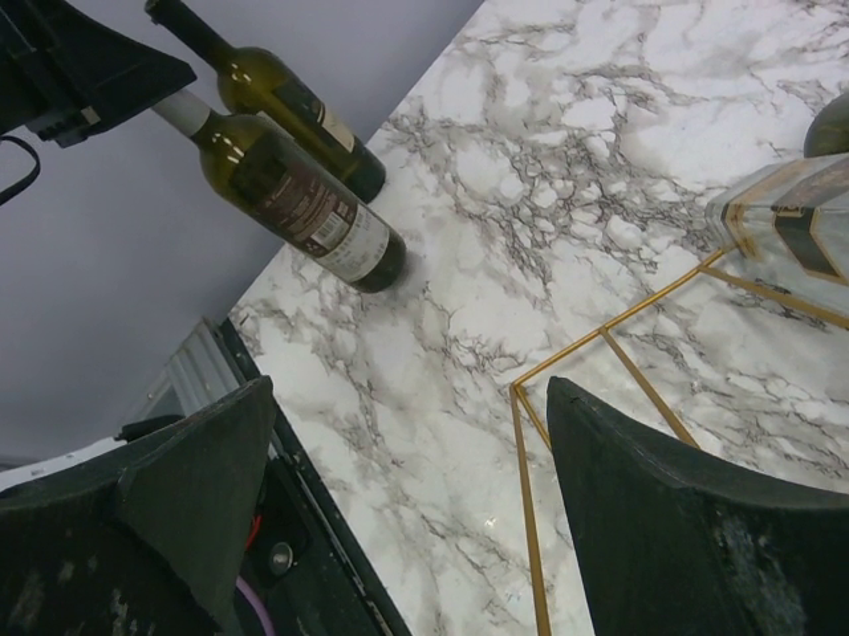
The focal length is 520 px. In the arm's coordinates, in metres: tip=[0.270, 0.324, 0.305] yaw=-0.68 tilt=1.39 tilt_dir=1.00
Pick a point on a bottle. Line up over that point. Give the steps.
Bottle: at (255, 166)
Going straight down, the gripper lands at: (630, 512)
Offset right in the picture ≈ -0.200 m
Offset up in the picture ≈ 0.256 m
Picture right, in the arm's axes = (cos(yaw), sin(yaw)) = (cos(-0.68), sin(-0.68)) = (0.778, -0.629)
Picture up, in the arm's axes = (-sin(yaw), cos(yaw)) = (0.629, 0.778)
Move = offset right × picture right + offset up × picture up = -0.200 × (0.778, -0.629) + 0.256 × (0.629, 0.778) = (0.005, 0.325) m
New position = tip + move = (0.270, 0.324) + (0.005, 0.325) = (0.275, 0.649) m
Length of the move = √(0.005² + 0.325²) = 0.325 m
Lined up already (within 0.02 m)? 0.325 ≥ 0.02, so no
